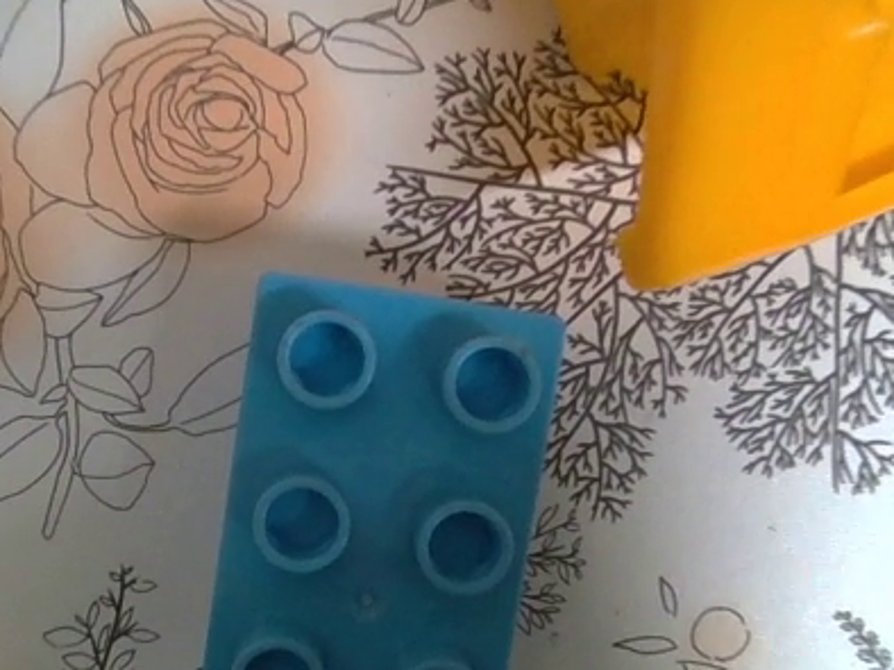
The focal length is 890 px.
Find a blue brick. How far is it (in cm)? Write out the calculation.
Location: (368, 584)
Opposite edges: (215, 570), (516, 614)
Span in pixels = sqrt((516 - 215)^2 + (614 - 570)^2) = 304 px
Real span: about 3.1 cm
Depth = focal length * real span / span in pixels = 890 * 3.1 / 304 = 9.1 cm
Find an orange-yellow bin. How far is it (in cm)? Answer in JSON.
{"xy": [754, 62], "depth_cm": 6.2}
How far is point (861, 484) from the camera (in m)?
0.111
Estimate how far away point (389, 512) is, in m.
0.089
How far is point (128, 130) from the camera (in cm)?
10.5
